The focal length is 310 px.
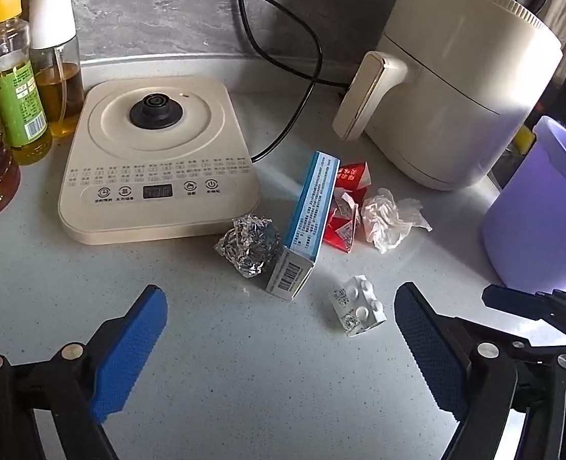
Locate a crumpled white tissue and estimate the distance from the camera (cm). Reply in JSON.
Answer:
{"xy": [392, 219], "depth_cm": 30.0}

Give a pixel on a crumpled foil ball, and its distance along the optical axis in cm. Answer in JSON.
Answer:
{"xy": [250, 247], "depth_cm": 21.2}

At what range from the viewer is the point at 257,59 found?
14.46 inches

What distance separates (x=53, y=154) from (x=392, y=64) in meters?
0.363

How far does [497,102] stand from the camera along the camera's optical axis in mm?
251

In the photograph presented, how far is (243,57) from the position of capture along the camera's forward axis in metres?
0.362

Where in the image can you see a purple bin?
[549, 207]

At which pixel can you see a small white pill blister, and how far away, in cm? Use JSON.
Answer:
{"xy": [358, 305], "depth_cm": 22.6}

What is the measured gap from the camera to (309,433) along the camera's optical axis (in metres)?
0.179

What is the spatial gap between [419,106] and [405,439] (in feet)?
1.053

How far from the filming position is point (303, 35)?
36.9 centimetres

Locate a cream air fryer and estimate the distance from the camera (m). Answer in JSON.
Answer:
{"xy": [458, 80], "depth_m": 0.255}

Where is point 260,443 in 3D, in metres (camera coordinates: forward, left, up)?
(0.168, 0.014, -0.139)

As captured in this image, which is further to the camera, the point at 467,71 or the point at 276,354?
the point at 467,71

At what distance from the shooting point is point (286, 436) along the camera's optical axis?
175 millimetres

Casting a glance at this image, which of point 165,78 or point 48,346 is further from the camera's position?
point 165,78

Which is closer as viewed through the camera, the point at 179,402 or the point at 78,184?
the point at 179,402

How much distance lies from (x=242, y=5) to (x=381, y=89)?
0.628 ft

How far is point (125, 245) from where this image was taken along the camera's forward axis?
22.7 cm

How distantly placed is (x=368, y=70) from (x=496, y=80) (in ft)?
0.455

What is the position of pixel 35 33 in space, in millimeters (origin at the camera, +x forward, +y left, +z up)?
(175, 227, 173)

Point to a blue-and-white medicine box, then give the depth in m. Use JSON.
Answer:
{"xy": [306, 219], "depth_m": 0.205}

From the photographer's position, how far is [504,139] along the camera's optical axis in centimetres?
31.0
